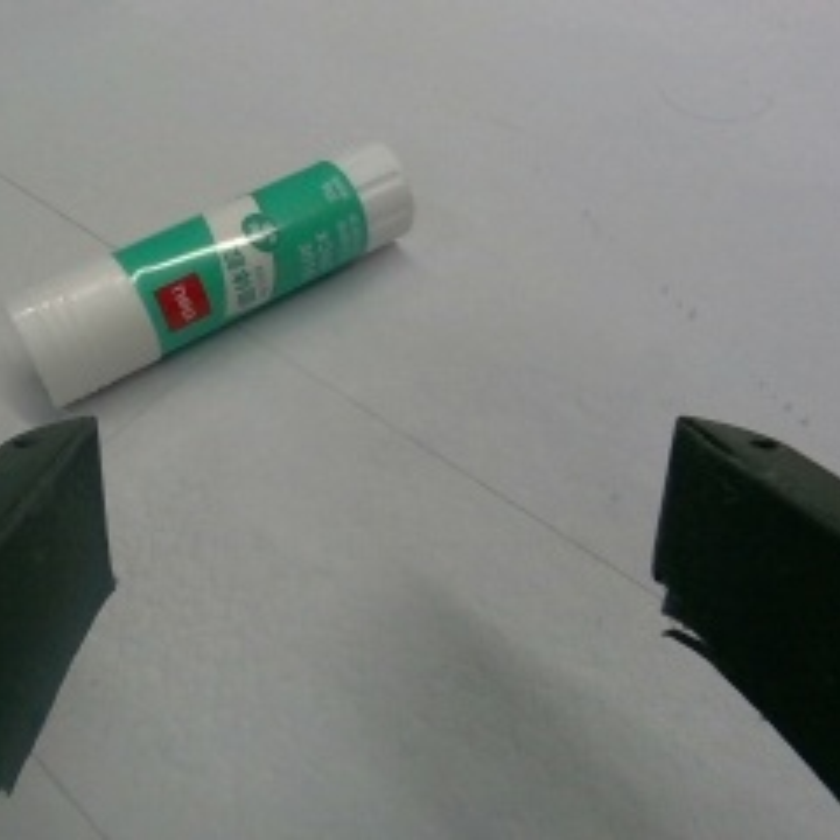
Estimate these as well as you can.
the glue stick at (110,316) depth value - 16.2cm
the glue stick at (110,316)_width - 2.4cm
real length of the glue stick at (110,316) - 9.5cm
